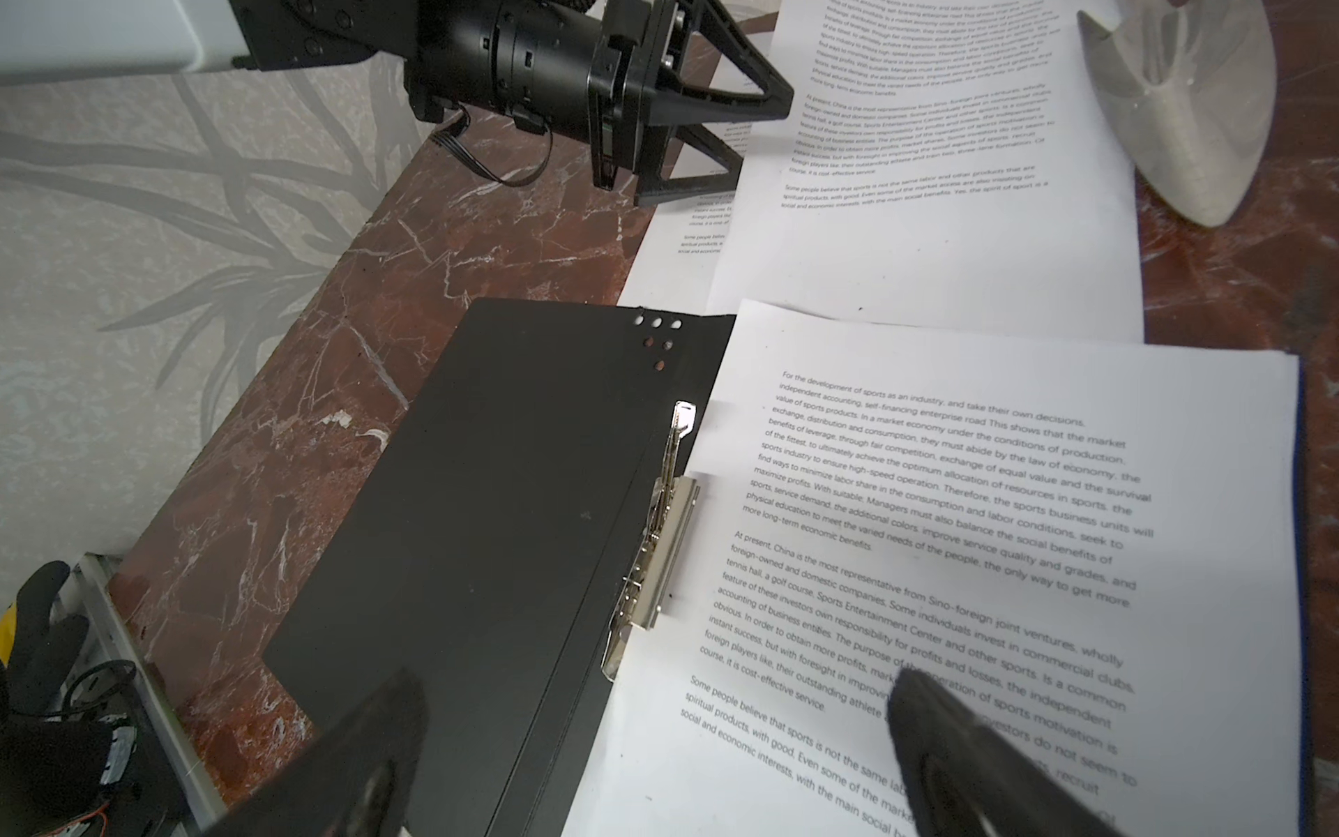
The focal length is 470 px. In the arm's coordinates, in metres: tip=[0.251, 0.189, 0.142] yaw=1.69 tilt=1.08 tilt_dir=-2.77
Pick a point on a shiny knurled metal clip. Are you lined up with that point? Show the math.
Shiny knurled metal clip: at (676, 489)
Spot straight below the gripper: (778, 714)
Gap right in the picture ≈ -0.033 m
Gap up in the picture ≈ 0.090 m
Picture right, in the arm's axes = (cos(yaw), sin(yaw)) = (cos(1.69), sin(1.69)) = (-0.119, 0.993)
Picture up, in the arm's axes = (-sin(yaw), cos(yaw)) = (-0.993, -0.119)
Move = gap right × picture right + gap up × picture up = -0.033 × (-0.119, 0.993) + 0.090 × (-0.993, -0.119) = (-0.085, -0.043) m
New position = tip + move = (0.251, 0.189) + (-0.085, -0.043) = (0.166, 0.146) m
Length of the move = √((-0.085)² + (-0.043)²) = 0.095 m
Lined up (within 0.02 m)? 0.095 ≥ 0.02, so no
